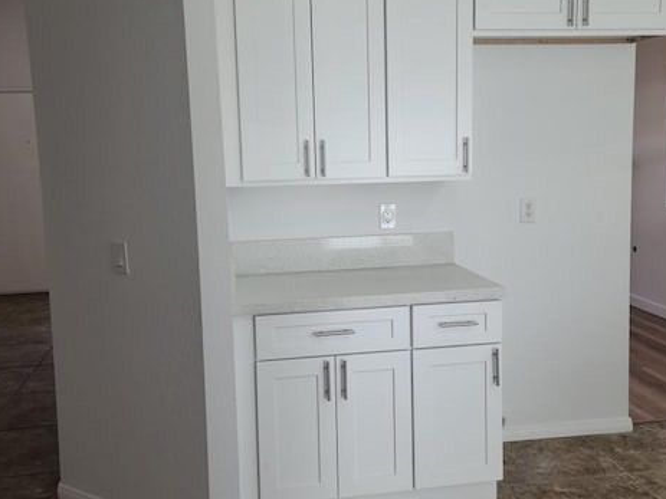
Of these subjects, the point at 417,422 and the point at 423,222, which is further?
the point at 423,222

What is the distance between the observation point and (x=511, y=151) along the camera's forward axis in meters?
3.28

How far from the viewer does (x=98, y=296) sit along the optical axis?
2.71m

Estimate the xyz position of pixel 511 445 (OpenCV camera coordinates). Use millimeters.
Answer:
(851, 931, 3406)

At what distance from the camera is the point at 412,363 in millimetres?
2728

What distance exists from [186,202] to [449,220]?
1.37 m

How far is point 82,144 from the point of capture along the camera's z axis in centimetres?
262

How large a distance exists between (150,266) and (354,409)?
92 centimetres

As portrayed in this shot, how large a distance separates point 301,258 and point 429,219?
24.4 inches

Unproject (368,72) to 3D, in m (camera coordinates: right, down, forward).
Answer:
(0.14, -0.70, 2.81)

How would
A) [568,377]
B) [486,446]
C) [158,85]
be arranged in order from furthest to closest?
[568,377] > [486,446] > [158,85]

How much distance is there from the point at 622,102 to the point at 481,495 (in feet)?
6.18

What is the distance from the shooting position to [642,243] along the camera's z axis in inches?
231

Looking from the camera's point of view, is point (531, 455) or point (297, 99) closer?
point (297, 99)

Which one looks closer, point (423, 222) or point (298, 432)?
point (298, 432)

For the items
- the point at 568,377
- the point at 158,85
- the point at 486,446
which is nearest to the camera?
the point at 158,85

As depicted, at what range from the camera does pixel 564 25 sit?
2.93m

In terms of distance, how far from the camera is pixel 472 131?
3.16m

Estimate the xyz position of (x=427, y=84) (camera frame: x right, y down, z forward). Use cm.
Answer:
(39, -67, 286)

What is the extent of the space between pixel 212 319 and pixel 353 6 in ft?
4.34

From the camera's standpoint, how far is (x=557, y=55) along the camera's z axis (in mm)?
3213

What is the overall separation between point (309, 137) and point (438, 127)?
1.75 ft

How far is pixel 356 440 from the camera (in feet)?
8.97
